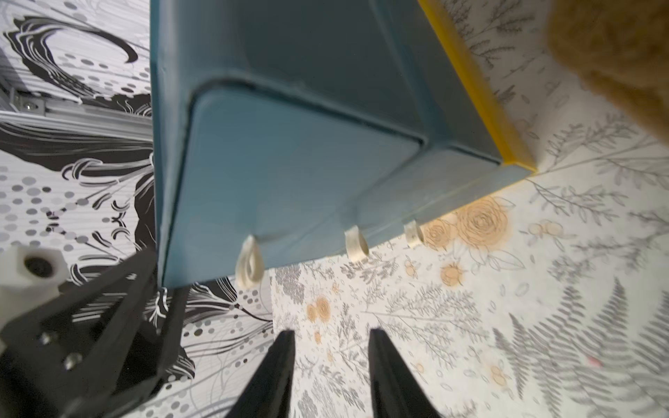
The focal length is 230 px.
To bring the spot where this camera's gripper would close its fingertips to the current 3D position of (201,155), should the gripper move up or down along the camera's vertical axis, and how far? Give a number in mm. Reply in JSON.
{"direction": "up", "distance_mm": 62}

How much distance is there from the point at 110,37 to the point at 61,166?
0.275 meters

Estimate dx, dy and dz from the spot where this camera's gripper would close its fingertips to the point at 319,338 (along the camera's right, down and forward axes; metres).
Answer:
(-0.021, 0.160, 0.311)

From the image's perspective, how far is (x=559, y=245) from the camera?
168 mm

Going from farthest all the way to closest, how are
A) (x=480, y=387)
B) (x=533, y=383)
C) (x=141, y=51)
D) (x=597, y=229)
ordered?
(x=141, y=51)
(x=480, y=387)
(x=533, y=383)
(x=597, y=229)

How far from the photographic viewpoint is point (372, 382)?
8.8 centimetres

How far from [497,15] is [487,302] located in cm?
22.7

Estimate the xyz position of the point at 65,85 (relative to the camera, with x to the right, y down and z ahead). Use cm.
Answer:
(-43.3, -18.7, 37.9)

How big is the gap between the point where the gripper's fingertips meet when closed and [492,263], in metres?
0.174

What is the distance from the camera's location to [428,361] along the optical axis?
0.248 meters

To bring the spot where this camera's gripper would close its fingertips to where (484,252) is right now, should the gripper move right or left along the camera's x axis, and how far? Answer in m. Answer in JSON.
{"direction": "right", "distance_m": 0.134}

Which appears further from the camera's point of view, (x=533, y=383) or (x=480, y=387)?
(x=480, y=387)

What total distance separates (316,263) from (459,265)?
24.2 cm

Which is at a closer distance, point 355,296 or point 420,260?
point 420,260

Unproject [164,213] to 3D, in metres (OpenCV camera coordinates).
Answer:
(-0.058, 0.001, 0.081)

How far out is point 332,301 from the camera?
14.82 inches

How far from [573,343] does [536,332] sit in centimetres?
2.0

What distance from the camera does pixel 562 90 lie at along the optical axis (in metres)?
0.165

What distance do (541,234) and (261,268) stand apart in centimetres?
20.2

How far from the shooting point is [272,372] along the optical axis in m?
0.069

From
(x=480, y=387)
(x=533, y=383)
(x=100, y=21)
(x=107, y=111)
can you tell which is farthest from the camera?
(x=107, y=111)

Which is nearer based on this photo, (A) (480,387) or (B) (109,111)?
(A) (480,387)

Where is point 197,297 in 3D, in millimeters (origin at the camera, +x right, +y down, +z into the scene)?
(-306, 190, 534)

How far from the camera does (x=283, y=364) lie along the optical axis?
0.073 metres

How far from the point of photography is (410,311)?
0.265m

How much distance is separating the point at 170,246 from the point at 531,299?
9.61 inches

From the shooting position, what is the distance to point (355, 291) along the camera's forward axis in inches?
13.17
